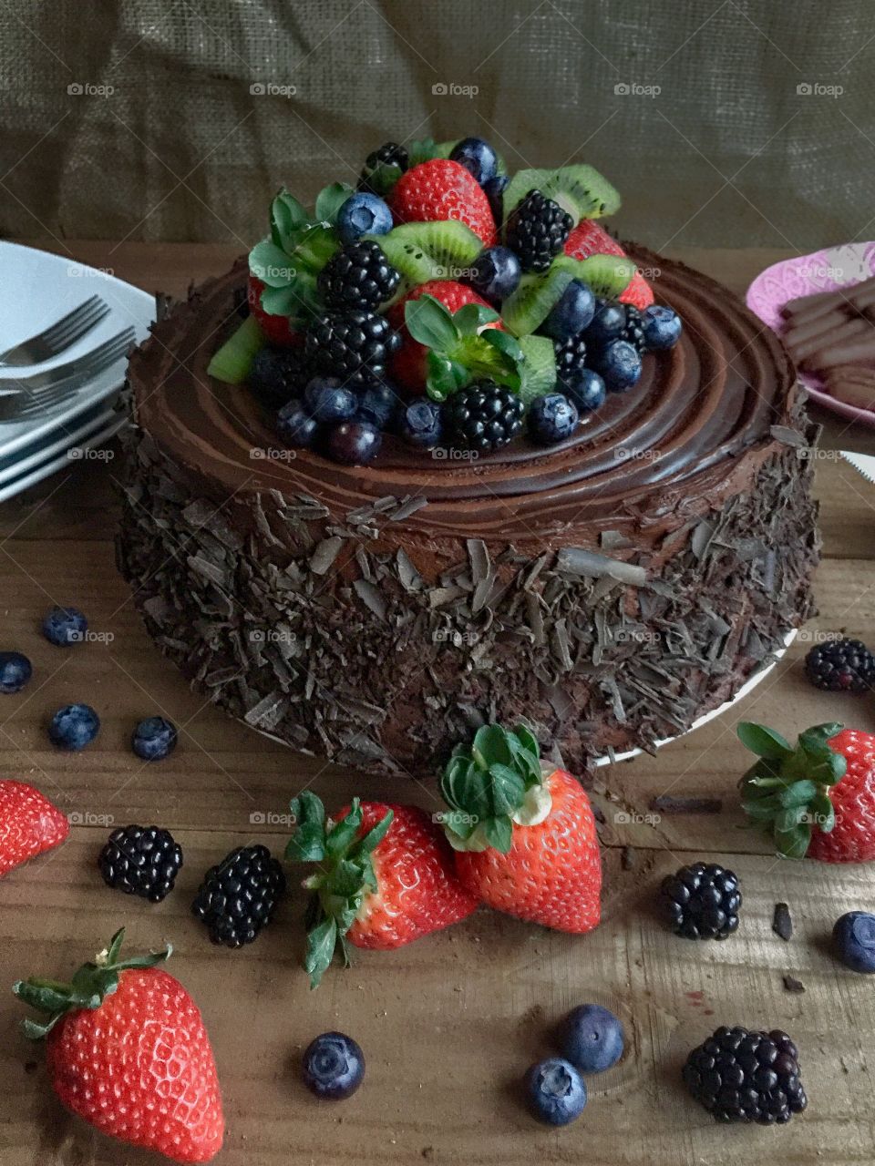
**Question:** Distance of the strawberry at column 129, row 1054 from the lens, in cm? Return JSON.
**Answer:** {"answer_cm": 38}

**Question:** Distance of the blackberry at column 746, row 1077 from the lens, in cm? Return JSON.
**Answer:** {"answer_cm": 39}

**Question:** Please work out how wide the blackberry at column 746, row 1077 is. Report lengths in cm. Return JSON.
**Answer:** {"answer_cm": 2}

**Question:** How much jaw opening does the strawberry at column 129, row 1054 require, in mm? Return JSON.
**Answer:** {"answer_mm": 38}

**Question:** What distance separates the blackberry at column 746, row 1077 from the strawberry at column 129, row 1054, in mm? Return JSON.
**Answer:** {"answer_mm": 145}

